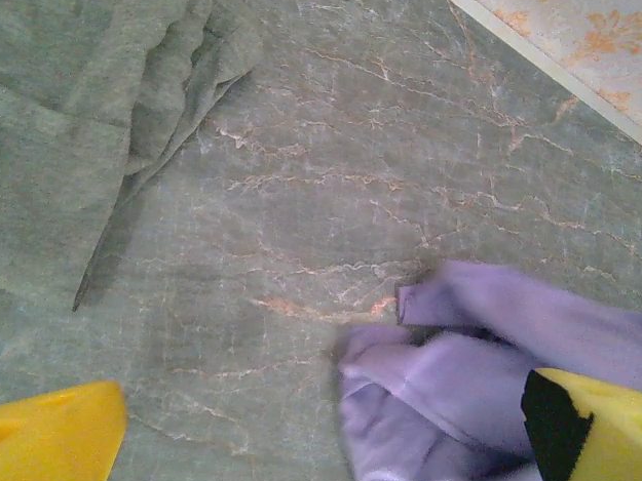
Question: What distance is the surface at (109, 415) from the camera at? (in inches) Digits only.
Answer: 3.5

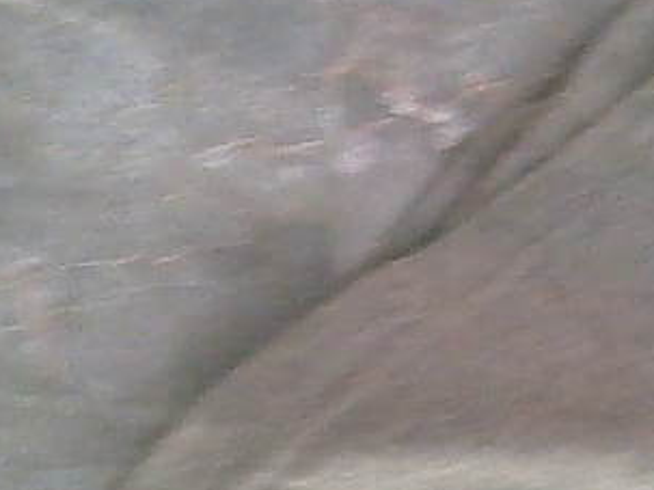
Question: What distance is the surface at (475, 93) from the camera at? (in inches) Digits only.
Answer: 8.4

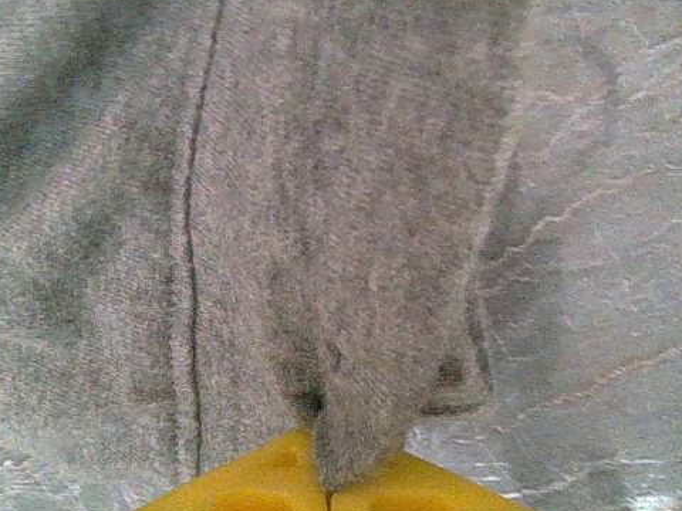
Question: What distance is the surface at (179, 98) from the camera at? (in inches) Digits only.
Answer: 4.8

